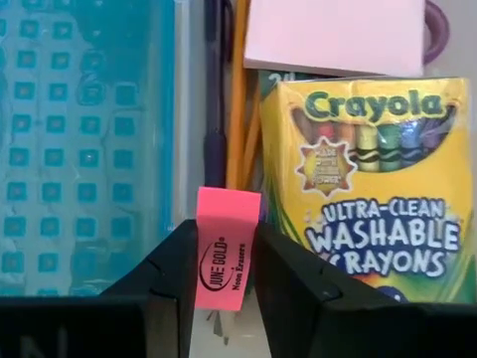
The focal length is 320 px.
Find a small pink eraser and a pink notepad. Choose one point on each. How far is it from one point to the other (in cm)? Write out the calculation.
Small pink eraser: at (227, 207), depth: about 9.2 cm
Pink notepad: at (335, 38), depth: about 12.9 cm
Gap across the image: about 8.0 cm
Depth gap = 12.9 - 9.2 = 3.7 cm
Straight-line distance = sqrt(gap across the image^2 + depth gap^2) = sqrt(8.0^2 + 3.7^2) = 8.8 cm
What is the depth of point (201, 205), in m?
0.09
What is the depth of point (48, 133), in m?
0.15
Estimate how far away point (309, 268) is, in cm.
7.1
